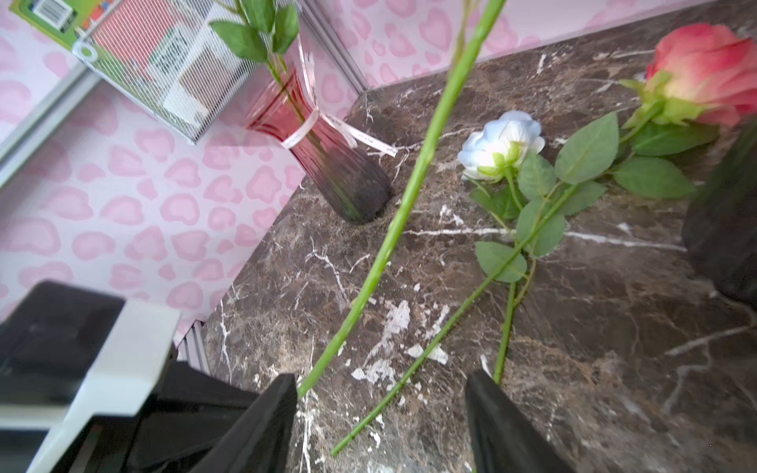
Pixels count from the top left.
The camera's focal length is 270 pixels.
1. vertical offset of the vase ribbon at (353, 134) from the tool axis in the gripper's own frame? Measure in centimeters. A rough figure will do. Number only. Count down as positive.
-4
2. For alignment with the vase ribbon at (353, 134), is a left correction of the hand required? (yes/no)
Yes.
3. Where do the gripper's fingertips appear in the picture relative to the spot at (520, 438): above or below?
Above.
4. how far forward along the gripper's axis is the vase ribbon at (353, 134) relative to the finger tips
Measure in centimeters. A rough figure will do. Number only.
33
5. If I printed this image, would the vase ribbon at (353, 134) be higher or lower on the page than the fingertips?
Higher.
